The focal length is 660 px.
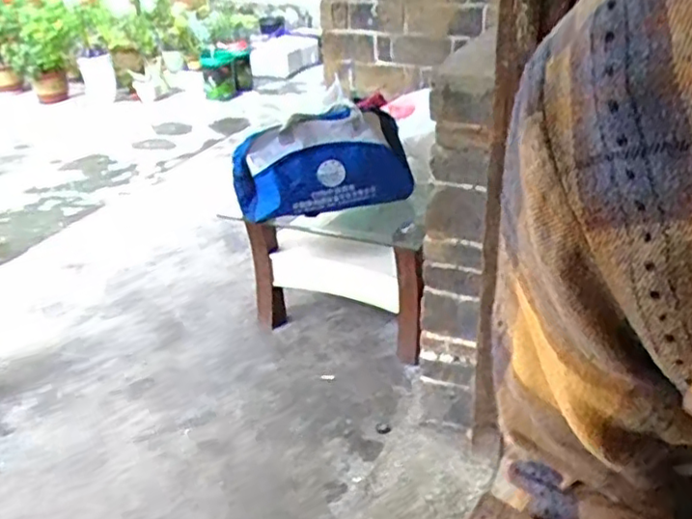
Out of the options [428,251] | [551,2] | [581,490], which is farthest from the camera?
[428,251]

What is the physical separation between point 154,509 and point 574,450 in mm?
1571

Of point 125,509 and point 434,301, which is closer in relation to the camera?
point 434,301

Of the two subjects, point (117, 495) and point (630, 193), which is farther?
point (117, 495)

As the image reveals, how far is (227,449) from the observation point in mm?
1830

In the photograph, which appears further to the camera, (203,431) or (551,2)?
(203,431)

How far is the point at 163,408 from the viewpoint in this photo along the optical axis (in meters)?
2.03

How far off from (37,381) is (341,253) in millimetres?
1129

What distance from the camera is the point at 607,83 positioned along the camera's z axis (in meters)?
0.17

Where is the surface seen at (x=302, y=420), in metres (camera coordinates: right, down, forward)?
(-0.125, 0.464, 1.907)

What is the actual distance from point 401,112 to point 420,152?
16.8 centimetres

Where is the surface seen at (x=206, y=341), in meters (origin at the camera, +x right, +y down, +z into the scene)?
(-0.501, 0.295, 2.362)

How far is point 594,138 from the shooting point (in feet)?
0.60

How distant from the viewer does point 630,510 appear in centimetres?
32.1

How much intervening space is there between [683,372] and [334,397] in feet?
6.05

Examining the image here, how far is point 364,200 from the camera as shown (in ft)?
6.67

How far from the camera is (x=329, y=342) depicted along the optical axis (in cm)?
225.9

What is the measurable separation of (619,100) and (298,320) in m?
2.22

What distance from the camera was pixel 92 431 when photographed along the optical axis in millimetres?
1964

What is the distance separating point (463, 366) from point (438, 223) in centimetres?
37.5

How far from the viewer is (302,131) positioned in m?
1.83

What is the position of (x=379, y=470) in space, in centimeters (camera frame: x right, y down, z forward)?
(8.1, 50.8, 159.1)

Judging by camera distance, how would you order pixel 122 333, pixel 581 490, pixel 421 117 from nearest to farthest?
pixel 581 490 < pixel 421 117 < pixel 122 333
